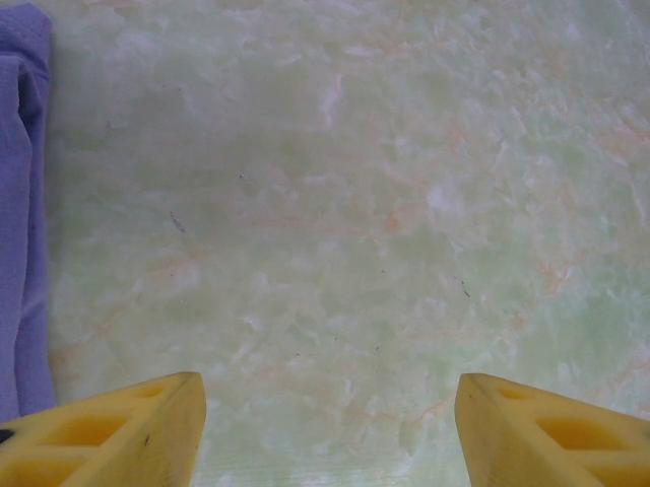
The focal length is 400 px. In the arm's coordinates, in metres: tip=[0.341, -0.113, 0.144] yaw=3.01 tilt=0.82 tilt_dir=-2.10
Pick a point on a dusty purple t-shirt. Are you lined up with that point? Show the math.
Dusty purple t-shirt: pixel (20, 203)
Where the gripper would land if it went straight down: (235, 348)
Offset right in the image ≈ -0.098 m
Offset up in the image ≈ 0.059 m
Image right, in the arm's axes = (cos(yaw), sin(yaw)) = (cos(3.01), sin(3.01)) = (-0.991, 0.131)
Image up, in the arm's axes = (-sin(yaw), cos(yaw)) = (-0.131, -0.991)
Move = offset right · image right + offset up · image up = -0.098 · (-0.991, 0.131) + 0.059 · (-0.131, -0.991) = (0.089, -0.071) m
New position = tip + move = (0.341, -0.113) + (0.089, -0.071) = (0.430, -0.184) m
Length of the move = √(0.089² + (-0.071)²) = 0.114 m
Lined up (within 0.02 m)? 0.114 ≥ 0.02, so no
